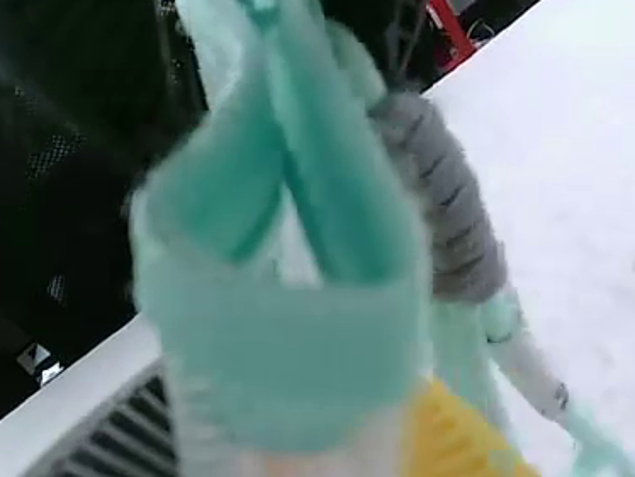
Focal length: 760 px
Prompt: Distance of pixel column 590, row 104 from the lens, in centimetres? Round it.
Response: 43 centimetres

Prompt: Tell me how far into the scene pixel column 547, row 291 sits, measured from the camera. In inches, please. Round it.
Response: 13 inches

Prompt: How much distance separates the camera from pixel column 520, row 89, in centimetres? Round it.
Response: 49 centimetres

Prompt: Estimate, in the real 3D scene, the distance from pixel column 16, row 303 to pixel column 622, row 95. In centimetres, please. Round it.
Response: 46 centimetres

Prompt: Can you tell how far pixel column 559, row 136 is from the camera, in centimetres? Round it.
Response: 42 centimetres

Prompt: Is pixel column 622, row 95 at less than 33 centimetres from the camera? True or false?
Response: false

